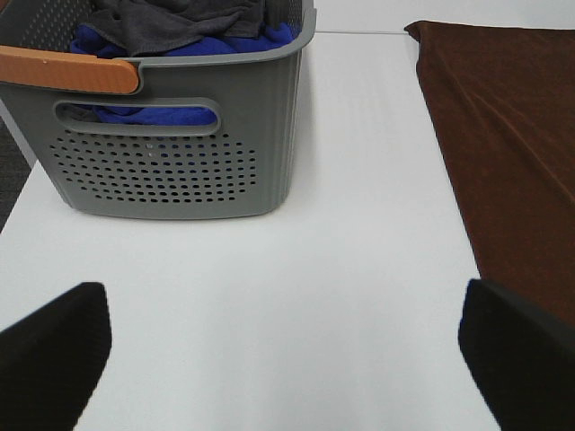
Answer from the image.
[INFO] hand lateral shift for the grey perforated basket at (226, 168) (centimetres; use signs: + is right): -5
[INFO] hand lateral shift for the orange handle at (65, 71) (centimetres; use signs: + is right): -14
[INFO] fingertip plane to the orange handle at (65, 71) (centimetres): 21
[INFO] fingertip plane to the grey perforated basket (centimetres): 27
